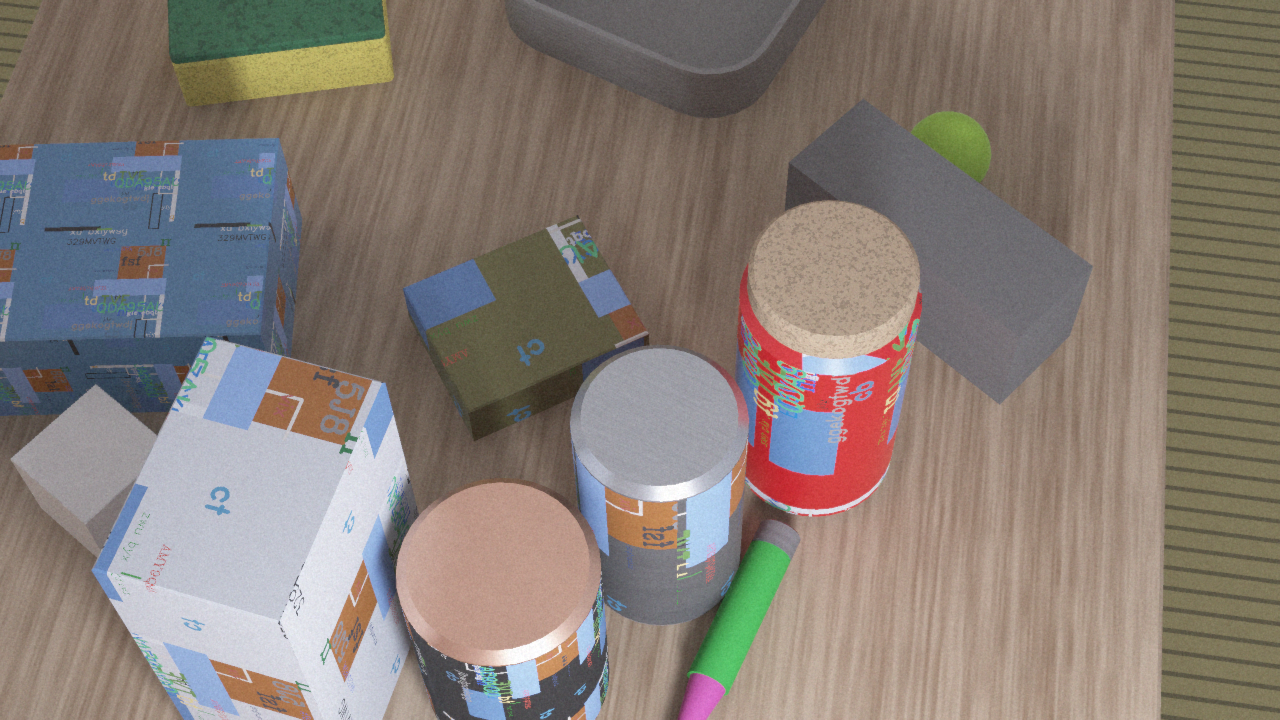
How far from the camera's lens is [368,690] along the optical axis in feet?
2.45

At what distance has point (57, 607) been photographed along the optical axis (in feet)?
2.65

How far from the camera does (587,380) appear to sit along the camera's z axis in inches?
28.37

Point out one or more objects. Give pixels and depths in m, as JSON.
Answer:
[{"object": "jar", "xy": [825, 353], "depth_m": 0.707}, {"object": "marker", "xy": [738, 618], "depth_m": 0.780}]

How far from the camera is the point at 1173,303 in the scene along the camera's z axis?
1.74 meters

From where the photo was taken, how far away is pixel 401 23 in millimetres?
966

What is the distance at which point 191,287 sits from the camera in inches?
31.91

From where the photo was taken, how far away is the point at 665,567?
0.74 meters

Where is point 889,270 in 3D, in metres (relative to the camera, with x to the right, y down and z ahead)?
(0.092, -0.033, 0.714)

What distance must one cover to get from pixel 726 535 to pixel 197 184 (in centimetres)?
28.2

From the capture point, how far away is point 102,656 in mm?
795

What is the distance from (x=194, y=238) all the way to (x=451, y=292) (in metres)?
0.11

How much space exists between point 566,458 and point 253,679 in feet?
0.66

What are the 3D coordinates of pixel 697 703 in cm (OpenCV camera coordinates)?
(2.3, 13.6, 76.5)

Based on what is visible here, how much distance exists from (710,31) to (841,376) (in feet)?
0.97

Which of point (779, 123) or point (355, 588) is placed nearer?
point (355, 588)

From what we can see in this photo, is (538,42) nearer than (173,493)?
No

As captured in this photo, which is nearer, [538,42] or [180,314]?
[180,314]
